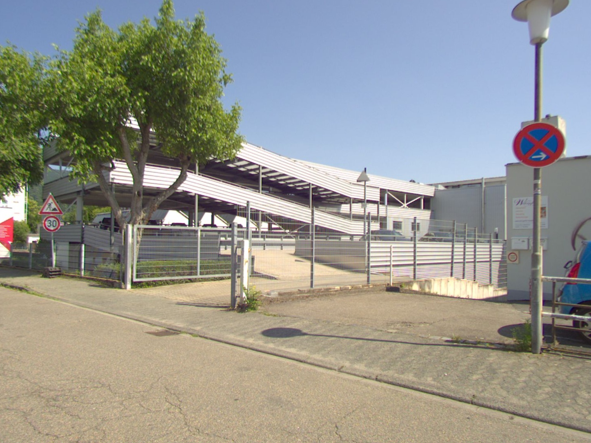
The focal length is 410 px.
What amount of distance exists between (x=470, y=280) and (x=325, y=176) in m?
17.8

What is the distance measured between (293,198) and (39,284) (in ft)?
82.0

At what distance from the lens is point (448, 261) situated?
1527 centimetres

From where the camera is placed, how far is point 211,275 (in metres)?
14.0

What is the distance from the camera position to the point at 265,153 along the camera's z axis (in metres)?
28.4

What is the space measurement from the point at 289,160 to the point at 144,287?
82.0 ft

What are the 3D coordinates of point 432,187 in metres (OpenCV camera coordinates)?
(18.75, -4.61, 57.68)

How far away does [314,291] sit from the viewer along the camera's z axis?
34.1ft

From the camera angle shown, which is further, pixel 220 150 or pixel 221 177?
pixel 221 177

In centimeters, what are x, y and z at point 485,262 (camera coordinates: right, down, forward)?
(784, 165, 1741)

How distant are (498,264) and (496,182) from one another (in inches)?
1745

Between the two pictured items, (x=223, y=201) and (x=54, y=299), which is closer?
(x=54, y=299)

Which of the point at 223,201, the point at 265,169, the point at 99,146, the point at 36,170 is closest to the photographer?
the point at 99,146

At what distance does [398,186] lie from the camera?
47981mm

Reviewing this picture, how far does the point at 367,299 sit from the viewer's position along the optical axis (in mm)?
10359

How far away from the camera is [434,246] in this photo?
14612 millimetres

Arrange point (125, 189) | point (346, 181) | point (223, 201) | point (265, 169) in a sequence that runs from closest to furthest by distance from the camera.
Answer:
point (125, 189), point (223, 201), point (265, 169), point (346, 181)

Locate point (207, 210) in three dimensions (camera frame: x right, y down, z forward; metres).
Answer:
(-6.24, -0.79, 28.61)

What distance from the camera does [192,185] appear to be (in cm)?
2400

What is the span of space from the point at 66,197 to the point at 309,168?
685 inches

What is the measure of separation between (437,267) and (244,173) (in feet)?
61.3

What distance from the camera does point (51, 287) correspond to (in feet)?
39.2

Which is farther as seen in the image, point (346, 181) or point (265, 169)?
point (346, 181)
